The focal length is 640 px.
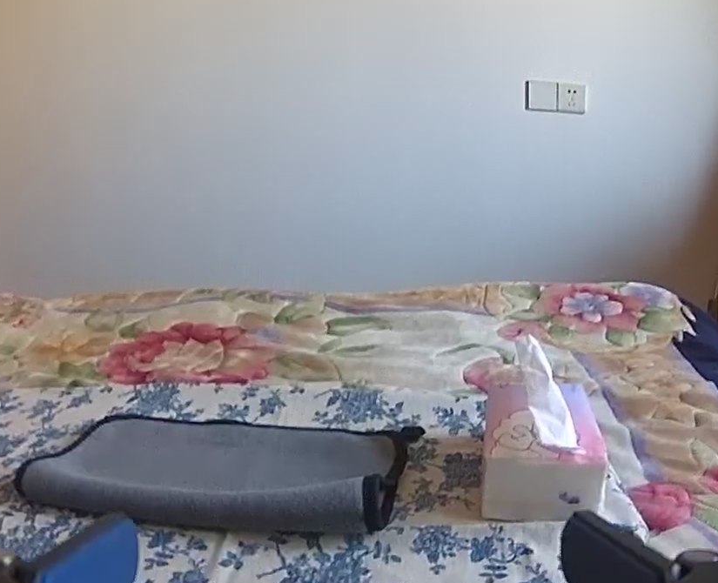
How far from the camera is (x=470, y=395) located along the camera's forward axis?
72.4 centimetres

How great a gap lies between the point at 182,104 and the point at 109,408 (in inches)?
52.63

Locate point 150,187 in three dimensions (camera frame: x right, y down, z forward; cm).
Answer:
(-61.8, -32.0, 184.3)

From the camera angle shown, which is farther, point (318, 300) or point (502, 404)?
point (318, 300)

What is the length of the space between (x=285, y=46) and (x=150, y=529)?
1.560m

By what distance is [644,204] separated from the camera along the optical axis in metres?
1.717

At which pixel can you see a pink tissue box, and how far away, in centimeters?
(537, 462), 42.3 centimeters

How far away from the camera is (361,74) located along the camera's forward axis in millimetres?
1720

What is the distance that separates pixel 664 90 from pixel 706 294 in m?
0.615

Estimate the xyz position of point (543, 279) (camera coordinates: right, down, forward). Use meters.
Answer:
(0.526, -0.040, 1.797)

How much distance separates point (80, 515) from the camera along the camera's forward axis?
0.432 m

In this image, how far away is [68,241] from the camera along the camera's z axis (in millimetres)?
1906

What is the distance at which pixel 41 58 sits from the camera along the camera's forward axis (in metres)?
1.768

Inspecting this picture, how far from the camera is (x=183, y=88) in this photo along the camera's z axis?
1.768 metres

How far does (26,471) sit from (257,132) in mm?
1463

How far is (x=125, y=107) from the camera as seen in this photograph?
179.2 cm

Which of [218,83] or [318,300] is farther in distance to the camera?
[218,83]

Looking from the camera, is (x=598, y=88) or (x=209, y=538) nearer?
(x=209, y=538)
